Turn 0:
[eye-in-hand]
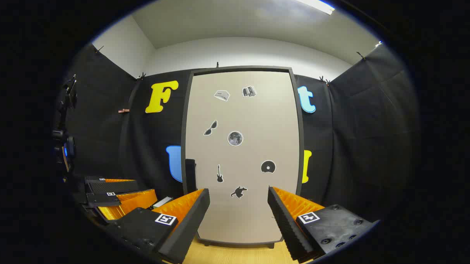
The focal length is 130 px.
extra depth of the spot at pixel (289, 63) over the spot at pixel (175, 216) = 940 millimeters
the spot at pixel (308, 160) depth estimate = 763 millimeters
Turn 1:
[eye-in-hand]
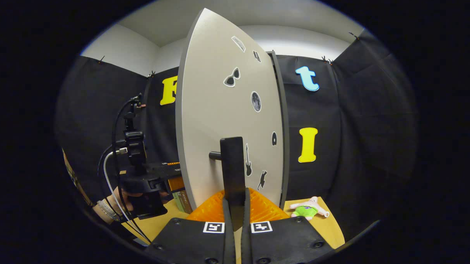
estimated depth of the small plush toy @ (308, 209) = 118 millimeters
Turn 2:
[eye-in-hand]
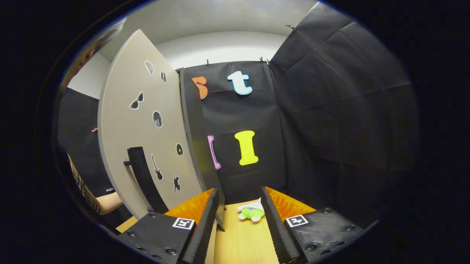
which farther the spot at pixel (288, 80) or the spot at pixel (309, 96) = the spot at pixel (288, 80)
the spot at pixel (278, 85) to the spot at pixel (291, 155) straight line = 172 millimeters
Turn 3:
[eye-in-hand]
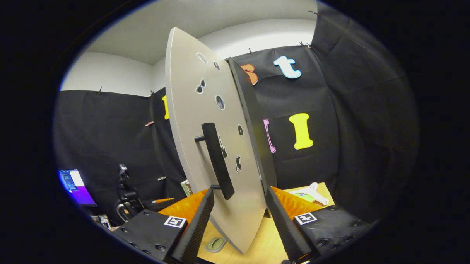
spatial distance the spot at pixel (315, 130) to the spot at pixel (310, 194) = 139 millimeters
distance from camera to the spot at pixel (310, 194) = 129 millimeters
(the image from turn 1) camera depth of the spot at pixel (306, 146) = 208 millimeters
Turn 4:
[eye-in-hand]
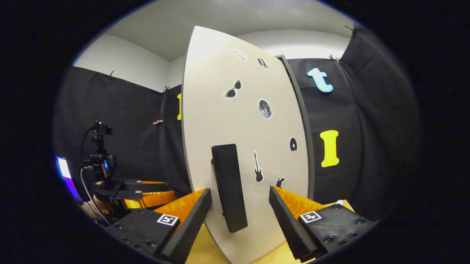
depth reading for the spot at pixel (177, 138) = 729 millimeters
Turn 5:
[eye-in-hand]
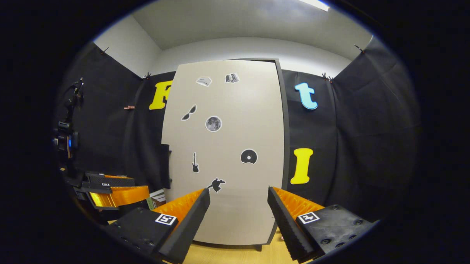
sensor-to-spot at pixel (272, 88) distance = 337 millimeters
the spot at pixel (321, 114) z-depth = 613 millimeters
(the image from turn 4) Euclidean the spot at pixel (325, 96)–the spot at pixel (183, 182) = 1006 millimeters
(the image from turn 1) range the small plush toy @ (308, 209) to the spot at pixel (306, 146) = 134 millimeters
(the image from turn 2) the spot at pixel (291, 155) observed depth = 232 millimeters
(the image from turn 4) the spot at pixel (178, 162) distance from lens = 705 millimeters
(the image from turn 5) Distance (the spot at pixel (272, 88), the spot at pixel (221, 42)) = 972 millimeters
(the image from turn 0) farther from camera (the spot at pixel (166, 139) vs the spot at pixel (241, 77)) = the spot at pixel (166, 139)
